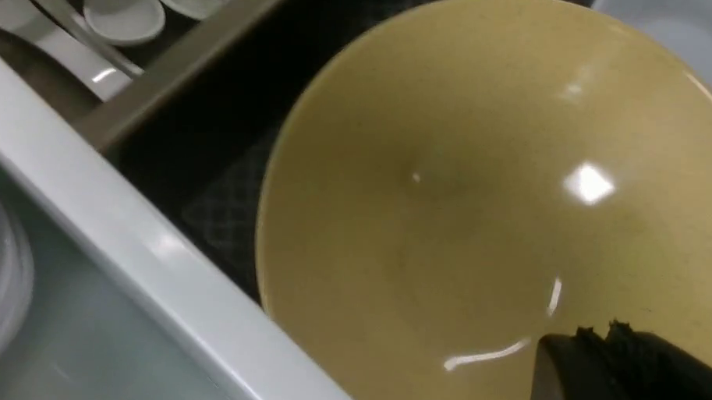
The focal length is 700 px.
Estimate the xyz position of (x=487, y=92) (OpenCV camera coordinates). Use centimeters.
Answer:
(6.2, -5.1, 33.7)

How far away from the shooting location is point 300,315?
0.952 ft

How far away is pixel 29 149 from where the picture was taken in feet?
0.702

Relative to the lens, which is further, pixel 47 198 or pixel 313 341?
pixel 313 341

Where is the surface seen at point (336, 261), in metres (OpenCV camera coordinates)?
(-0.009, 0.028, 0.316)

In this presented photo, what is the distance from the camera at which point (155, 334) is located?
1.114 feet

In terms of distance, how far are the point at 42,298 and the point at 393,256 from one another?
172 mm

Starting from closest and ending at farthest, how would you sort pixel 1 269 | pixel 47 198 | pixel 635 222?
pixel 47 198, pixel 1 269, pixel 635 222

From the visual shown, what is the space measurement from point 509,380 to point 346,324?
0.292 feet

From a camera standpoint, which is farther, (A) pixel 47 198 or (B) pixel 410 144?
(B) pixel 410 144

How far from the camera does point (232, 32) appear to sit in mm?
281

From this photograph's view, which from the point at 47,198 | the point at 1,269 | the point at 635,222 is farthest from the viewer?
the point at 635,222

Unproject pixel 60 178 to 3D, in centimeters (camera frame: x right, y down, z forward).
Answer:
(-9.0, -0.6, 21.3)

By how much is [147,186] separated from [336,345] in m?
0.128

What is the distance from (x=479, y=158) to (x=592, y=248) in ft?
0.234

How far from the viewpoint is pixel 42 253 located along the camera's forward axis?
0.341m

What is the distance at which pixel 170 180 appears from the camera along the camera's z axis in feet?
1.161

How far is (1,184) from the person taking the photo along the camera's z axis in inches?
12.12

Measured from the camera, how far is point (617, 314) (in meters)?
0.342

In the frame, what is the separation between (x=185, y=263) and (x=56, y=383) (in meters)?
0.162

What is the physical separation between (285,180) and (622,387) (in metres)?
0.201

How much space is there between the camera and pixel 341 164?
0.313 m

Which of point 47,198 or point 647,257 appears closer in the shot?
point 47,198
